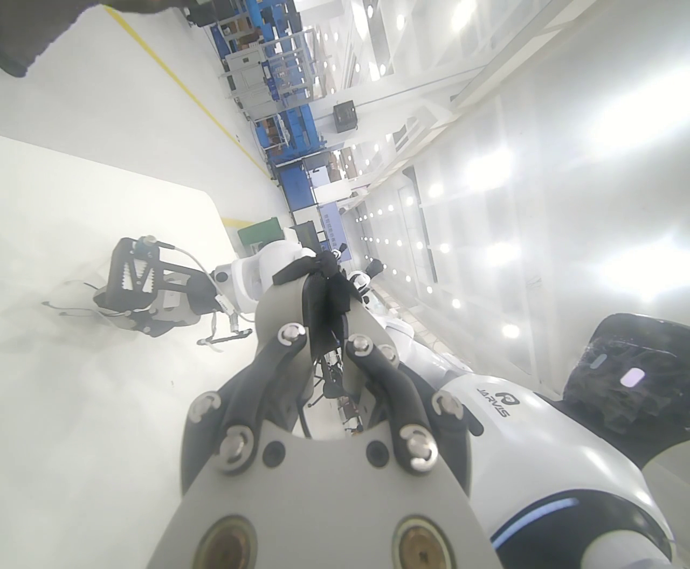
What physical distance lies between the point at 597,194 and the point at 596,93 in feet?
2.874

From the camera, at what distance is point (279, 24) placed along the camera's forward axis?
419.4 cm

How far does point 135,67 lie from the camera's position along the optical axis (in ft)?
5.379

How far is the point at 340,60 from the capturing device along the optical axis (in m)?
5.330

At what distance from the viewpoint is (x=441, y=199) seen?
4933 millimetres

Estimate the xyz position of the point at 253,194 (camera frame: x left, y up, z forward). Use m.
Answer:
(1.218, 1.360, 3.718)

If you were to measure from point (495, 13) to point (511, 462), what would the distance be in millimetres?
5134

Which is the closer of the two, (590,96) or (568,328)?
(590,96)

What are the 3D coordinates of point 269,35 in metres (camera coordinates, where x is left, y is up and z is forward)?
(1.077, 4.287, 4.181)

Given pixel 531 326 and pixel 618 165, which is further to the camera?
pixel 531 326

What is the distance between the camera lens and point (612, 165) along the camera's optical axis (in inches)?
82.32

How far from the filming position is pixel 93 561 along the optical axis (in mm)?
234

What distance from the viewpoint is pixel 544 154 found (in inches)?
105.08

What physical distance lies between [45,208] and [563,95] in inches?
151.33

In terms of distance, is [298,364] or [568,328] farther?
[568,328]

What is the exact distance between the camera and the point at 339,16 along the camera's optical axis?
4761mm

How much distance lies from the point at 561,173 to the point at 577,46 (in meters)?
1.110
